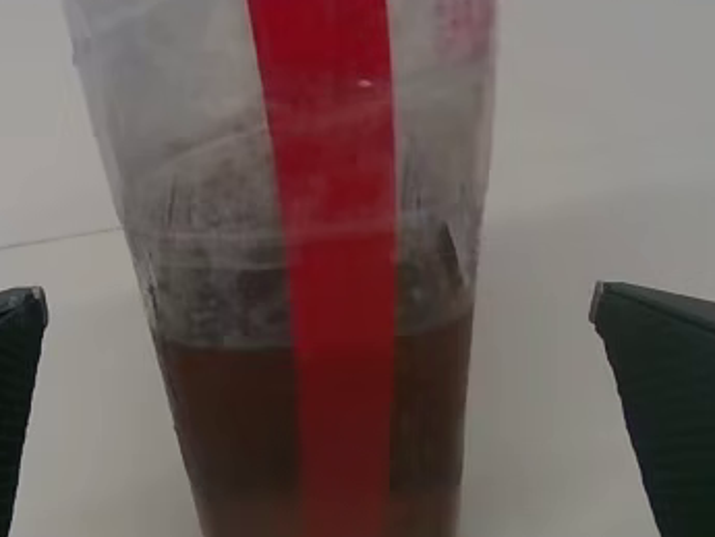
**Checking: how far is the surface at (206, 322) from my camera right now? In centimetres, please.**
Approx. 10.5 centimetres.

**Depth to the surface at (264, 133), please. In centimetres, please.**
Approx. 9.3 centimetres.

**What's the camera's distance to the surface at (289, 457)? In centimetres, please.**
Approx. 11.8 centimetres.

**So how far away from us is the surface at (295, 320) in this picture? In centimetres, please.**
Approx. 10.4 centimetres.

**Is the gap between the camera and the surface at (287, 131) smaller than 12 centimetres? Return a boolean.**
True

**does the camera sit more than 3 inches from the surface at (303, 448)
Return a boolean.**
True

